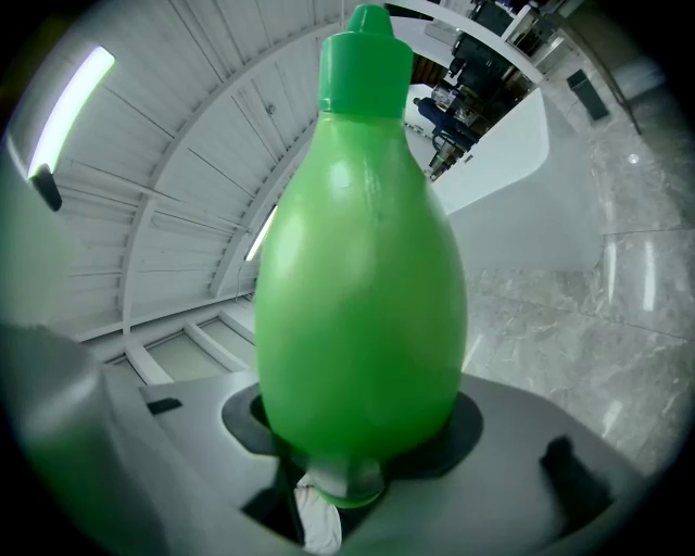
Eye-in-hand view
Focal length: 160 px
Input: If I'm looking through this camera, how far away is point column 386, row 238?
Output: about 5.1 cm
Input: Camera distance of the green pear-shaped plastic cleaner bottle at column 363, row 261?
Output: about 5.0 cm
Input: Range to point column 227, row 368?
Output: about 195.7 cm
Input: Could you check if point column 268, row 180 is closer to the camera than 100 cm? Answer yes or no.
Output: no
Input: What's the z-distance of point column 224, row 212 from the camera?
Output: about 217.8 cm
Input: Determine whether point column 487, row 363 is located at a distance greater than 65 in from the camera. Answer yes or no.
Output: no
